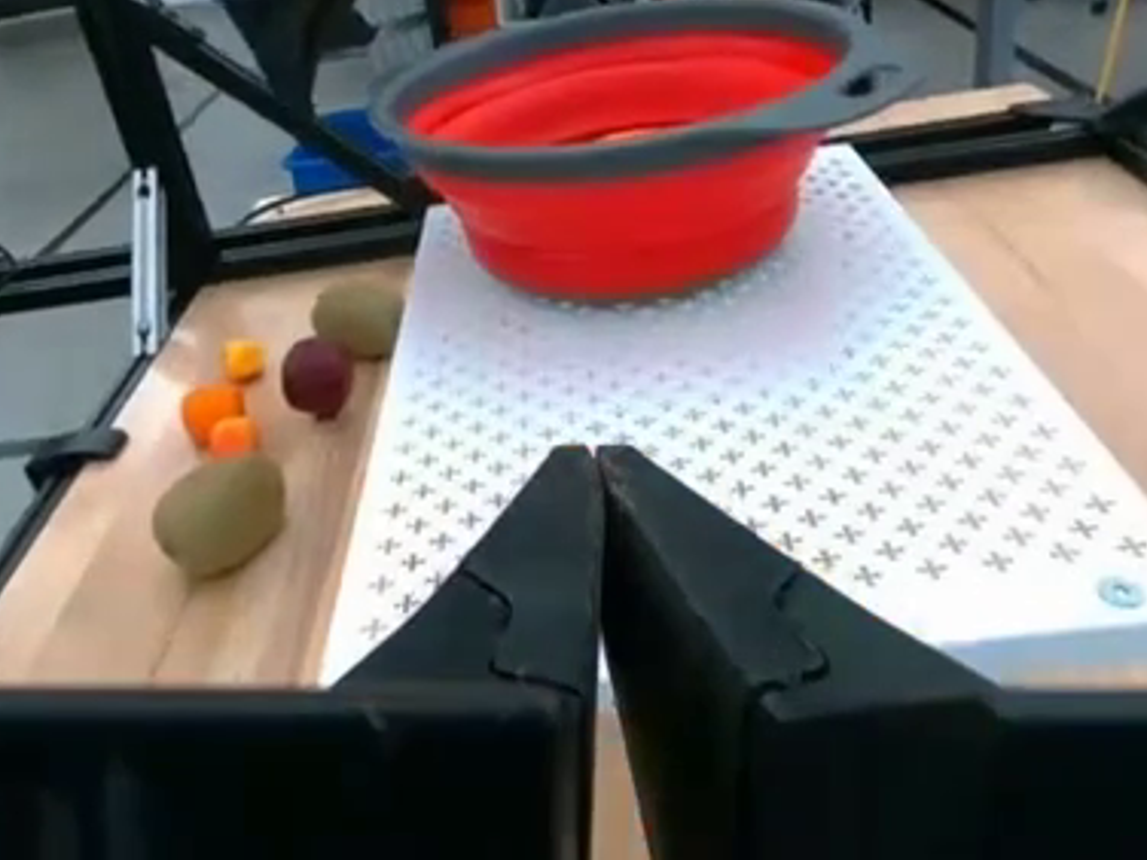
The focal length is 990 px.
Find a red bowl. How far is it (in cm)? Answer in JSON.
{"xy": [581, 172], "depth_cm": 32.5}
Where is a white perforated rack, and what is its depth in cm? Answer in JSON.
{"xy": [825, 385], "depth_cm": 32.4}
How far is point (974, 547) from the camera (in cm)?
25.2
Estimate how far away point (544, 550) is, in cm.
7.8
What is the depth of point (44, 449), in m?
0.63
